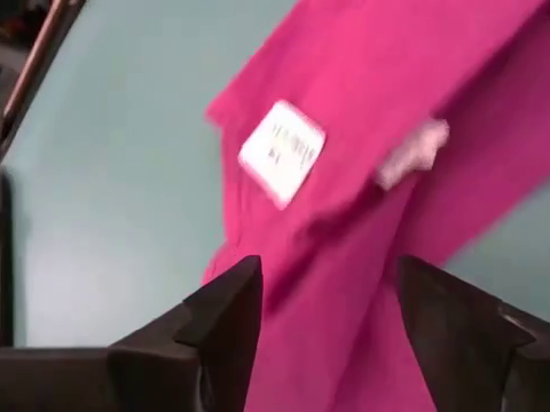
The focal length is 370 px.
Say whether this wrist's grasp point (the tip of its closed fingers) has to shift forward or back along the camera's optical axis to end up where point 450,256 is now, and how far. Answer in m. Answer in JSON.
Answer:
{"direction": "forward", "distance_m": 0.037}

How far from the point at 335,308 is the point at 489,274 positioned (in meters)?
0.06

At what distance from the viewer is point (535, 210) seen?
13.0 cm

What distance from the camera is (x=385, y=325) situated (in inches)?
5.96

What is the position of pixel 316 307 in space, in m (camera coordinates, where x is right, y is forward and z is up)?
(0.018, 0.153, -0.042)

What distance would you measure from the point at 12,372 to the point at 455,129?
15.5cm

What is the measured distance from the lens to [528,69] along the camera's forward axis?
0.14 meters

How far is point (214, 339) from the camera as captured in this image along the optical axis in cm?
6.6

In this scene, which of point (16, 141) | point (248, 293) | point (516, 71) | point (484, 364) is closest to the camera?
point (484, 364)

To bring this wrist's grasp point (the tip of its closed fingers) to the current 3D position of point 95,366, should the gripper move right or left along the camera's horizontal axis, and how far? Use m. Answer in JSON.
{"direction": "left", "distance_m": 0.033}

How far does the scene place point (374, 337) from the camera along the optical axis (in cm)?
15.3

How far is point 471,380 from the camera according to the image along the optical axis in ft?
0.22

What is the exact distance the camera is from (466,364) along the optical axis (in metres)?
0.07

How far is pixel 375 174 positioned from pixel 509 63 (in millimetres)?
68

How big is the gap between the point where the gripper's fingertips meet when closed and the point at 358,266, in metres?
0.04

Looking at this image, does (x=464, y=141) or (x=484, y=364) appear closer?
(x=484, y=364)

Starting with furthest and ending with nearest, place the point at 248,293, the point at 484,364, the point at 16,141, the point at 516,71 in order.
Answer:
the point at 16,141 → the point at 516,71 → the point at 248,293 → the point at 484,364

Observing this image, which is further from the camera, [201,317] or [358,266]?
[358,266]

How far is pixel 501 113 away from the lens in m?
0.14

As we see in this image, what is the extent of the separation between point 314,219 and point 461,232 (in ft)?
0.19

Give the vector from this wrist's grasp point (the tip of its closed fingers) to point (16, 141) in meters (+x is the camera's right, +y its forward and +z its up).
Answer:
(-0.387, 0.440, 0.113)

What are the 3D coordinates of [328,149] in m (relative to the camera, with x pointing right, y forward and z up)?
(0.023, 0.156, 0.024)

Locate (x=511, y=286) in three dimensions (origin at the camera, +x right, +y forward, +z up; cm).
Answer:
(8.7, 13.0, -3.0)

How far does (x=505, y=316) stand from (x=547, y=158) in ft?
0.31

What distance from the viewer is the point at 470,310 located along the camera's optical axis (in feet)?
0.23

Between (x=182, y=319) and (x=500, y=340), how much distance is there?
0.180 ft

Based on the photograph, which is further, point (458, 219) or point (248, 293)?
point (458, 219)
